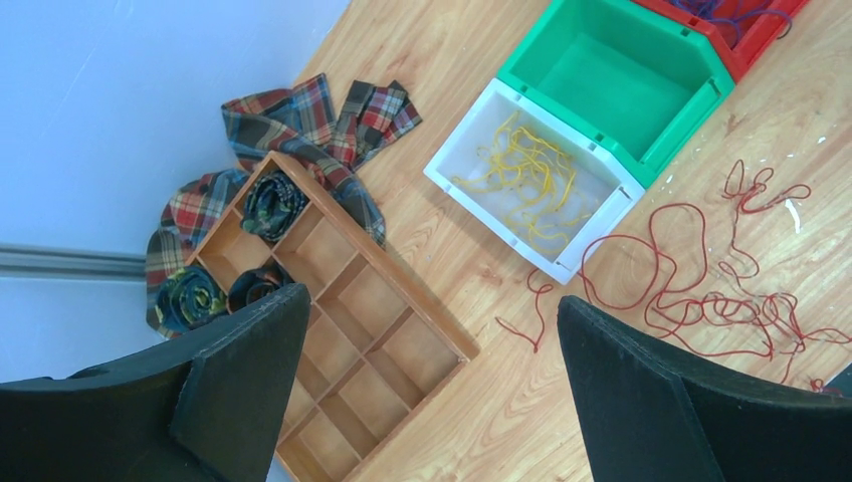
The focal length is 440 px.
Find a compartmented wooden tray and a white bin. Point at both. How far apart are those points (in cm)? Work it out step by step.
Compartmented wooden tray: pixel (386, 351), depth ≈ 52.1 cm
White bin: pixel (613, 183), depth ≈ 42.5 cm
Offset across the image ≈ 30.0 cm
Depth offset = 52.1 - 42.5 = 9.6 cm
Distance = sqrt(offset across the image^2 + depth offset^2) = sqrt(30.0^2 + 9.6^2) = 31.5 cm
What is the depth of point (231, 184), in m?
0.590
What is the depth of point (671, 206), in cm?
42.9
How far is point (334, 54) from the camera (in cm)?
61.9
